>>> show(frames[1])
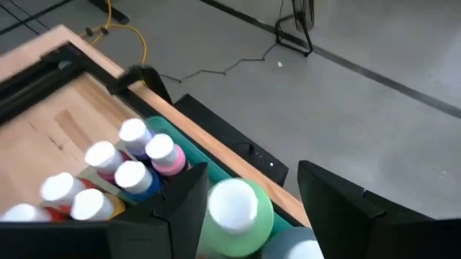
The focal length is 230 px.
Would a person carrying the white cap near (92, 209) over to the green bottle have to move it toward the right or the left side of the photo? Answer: right
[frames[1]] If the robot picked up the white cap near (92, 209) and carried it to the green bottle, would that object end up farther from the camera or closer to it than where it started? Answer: closer
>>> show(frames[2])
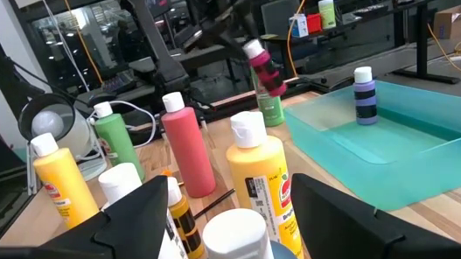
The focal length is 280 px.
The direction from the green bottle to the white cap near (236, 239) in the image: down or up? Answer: down
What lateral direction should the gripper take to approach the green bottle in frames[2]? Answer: left
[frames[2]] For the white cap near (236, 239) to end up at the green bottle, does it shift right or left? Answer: left
